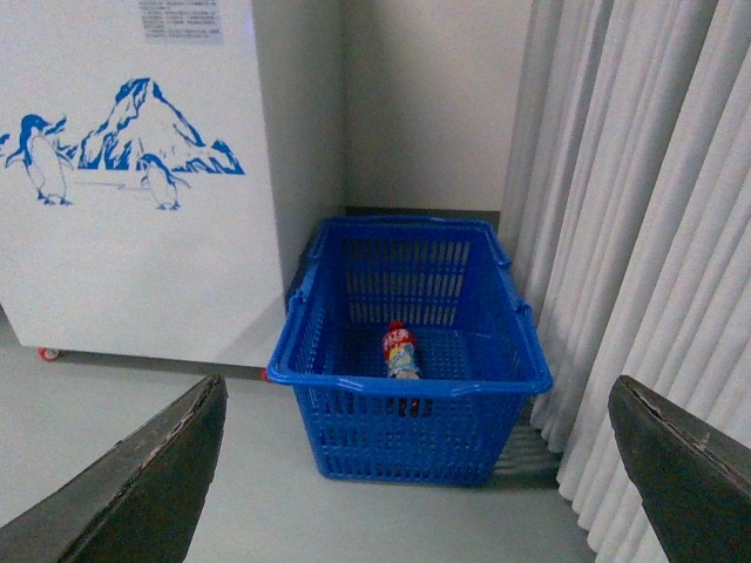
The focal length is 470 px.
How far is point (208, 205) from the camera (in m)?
0.663
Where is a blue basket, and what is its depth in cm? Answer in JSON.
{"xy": [434, 275], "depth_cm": 93.3}
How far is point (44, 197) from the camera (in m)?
0.673
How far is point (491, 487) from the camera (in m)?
0.692
